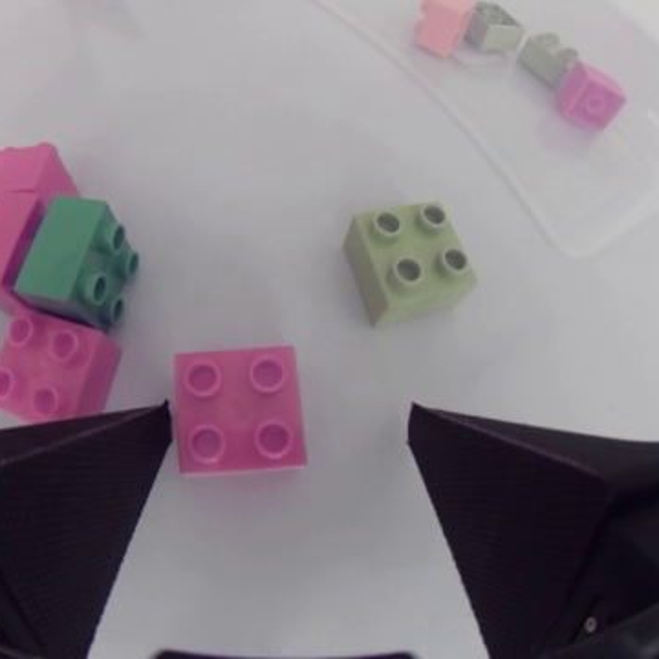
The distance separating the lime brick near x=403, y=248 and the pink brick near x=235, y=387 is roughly 0.063 m.
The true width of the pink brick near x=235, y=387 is 0.031 m.
